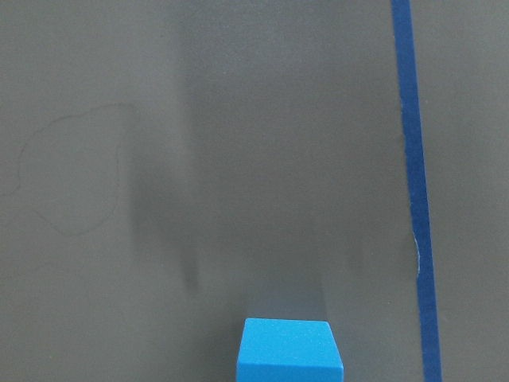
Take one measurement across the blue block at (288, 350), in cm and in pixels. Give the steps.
Physical size ≈ 4.4 cm
Edges: (239, 350), (337, 350)
Size in the image = 337 - 239 = 98 px
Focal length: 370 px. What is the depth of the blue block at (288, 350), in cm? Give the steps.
Depth = focal length × physical size / size in the image = 370 × 4.4 / 98 = 16.6 cm
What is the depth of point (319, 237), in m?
0.209
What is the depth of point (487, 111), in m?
0.200
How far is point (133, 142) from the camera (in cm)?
21.0
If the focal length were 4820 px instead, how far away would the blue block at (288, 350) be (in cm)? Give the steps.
Depth = focal length × physical size / size in the image = 4820 × 4.4 / 98 = 216.4 cm
